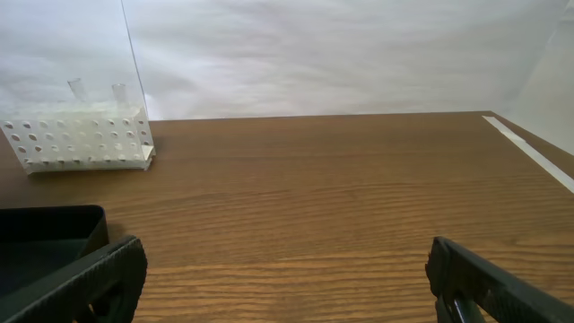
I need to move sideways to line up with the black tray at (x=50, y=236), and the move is 27.0cm left.
